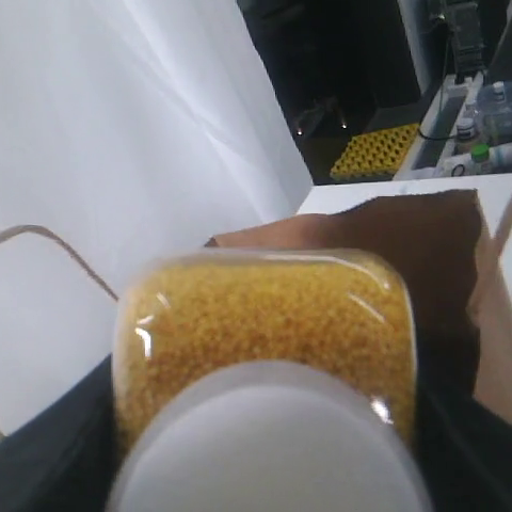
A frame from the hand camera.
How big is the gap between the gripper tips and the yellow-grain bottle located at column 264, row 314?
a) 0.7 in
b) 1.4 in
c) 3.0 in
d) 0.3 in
b

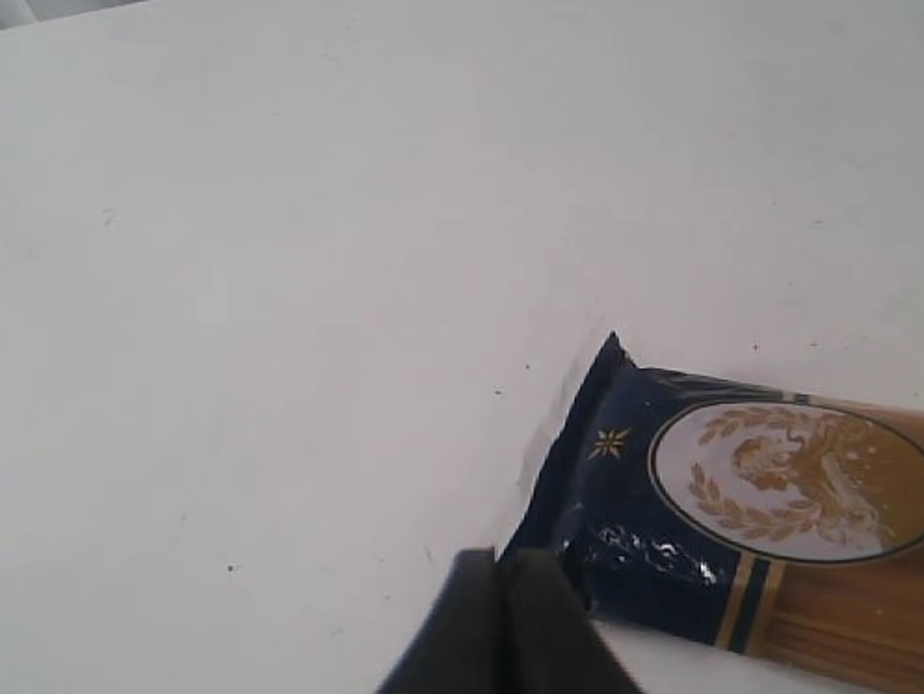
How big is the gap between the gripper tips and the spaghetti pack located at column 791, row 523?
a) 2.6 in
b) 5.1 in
b

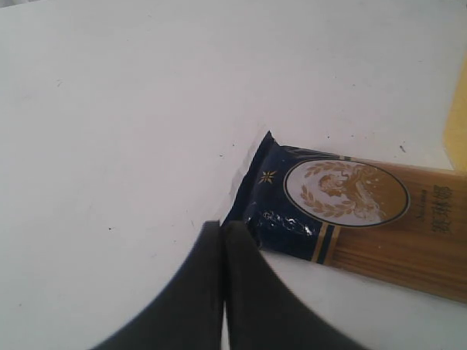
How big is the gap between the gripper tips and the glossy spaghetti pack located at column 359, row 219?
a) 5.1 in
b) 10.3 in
a

